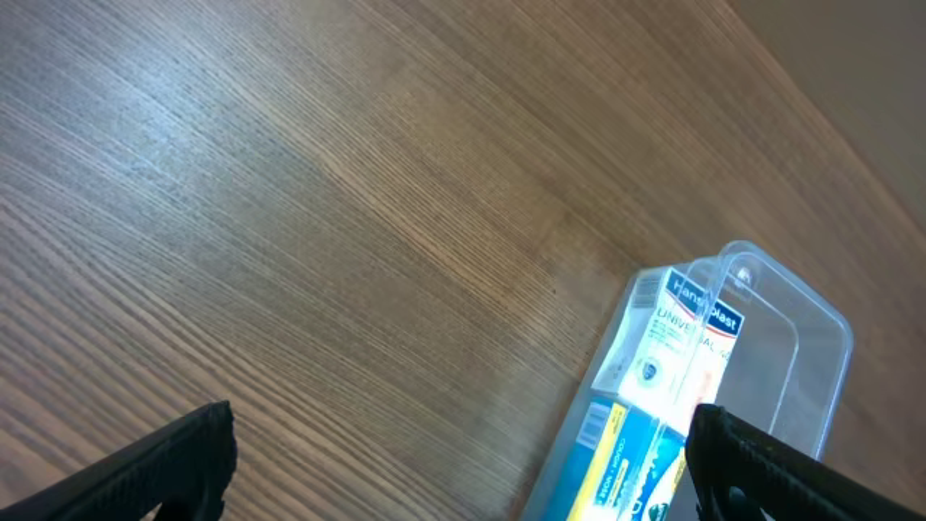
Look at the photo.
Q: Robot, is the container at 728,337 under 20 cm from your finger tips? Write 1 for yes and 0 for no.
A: 0
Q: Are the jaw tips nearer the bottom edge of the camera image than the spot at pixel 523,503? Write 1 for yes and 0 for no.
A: 0
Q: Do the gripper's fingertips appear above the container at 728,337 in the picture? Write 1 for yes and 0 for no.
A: 0
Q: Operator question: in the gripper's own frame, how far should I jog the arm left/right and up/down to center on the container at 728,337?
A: 20.1 cm to the right / 13.6 cm down
